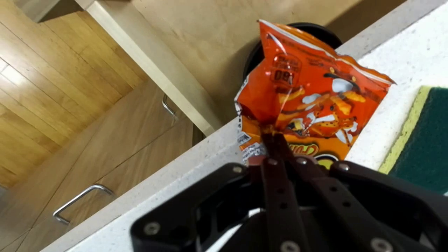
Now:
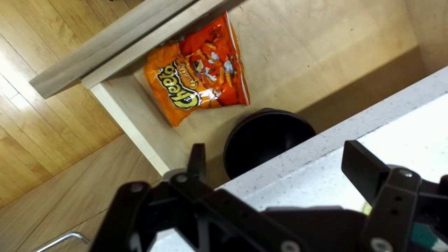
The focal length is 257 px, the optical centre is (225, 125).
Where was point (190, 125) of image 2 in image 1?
[201, 58]
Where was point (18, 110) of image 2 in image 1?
[12, 82]
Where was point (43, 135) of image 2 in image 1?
[43, 107]
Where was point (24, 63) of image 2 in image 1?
[6, 31]
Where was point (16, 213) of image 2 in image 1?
[33, 183]
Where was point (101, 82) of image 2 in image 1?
[97, 0]
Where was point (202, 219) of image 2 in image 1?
on the gripper
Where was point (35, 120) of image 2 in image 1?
[32, 91]
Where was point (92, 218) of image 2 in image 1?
[111, 172]
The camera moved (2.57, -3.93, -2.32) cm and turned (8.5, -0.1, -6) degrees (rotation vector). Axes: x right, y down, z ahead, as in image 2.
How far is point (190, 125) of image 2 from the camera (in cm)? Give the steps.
In image 1: (201, 58)
Lens distortion: small
With the camera's turn undone = (201, 58) rotated by (-8.5, 0.1, 6) degrees = (207, 95)
Shift in y = 95 - 125 = -30 px
Pixels from centre = 95 - 125 = -30 px
Depth = (focal length * move down - pixels from centre * move ahead) / shift = (257 * (-3.93) - (-30) * (-2.32)) / (-30) = (-1010.01 - 69.6) / (-30) = -1079.61 / (-30) = 36.0 cm
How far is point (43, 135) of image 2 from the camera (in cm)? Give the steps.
In image 1: (43, 107)
Lens distortion: small
With the camera's turn undone = (43, 107) rotated by (-8.5, 0.1, 6) degrees = (45, 126)
Shift in y = 126 - 135 = -9 px, too small to triangulate
Depth ~ 111.2 cm
